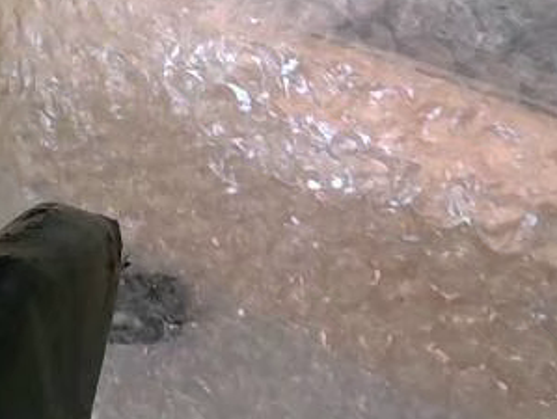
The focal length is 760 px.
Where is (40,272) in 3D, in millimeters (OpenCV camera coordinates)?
(-24, 6, 76)

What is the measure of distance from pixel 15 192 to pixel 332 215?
87 millimetres

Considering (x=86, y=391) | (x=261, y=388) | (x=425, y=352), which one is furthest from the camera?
(x=261, y=388)

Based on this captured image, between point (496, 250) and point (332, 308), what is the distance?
40mm

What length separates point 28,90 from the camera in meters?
0.18

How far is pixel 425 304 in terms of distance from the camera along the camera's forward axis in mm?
146

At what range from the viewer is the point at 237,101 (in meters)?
0.15

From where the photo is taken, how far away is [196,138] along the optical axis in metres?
0.16

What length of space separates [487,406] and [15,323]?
0.11 meters

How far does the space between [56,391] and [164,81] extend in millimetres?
92

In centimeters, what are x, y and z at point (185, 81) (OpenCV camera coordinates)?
(-2.0, -2.7, 15.9)

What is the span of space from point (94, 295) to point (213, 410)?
100 millimetres

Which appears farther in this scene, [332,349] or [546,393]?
[332,349]

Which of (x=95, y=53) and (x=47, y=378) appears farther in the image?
(x=95, y=53)

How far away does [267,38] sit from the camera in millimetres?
151

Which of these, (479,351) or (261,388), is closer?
(479,351)

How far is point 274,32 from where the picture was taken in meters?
0.15

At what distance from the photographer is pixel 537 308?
13.3cm

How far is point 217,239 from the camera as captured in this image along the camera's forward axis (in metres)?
0.17

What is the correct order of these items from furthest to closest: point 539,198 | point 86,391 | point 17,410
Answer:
point 539,198 → point 86,391 → point 17,410

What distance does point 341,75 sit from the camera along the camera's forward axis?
144 mm

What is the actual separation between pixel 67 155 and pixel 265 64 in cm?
5.6

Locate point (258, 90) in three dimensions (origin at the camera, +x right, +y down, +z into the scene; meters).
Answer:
(-0.004, -0.024, 0.152)
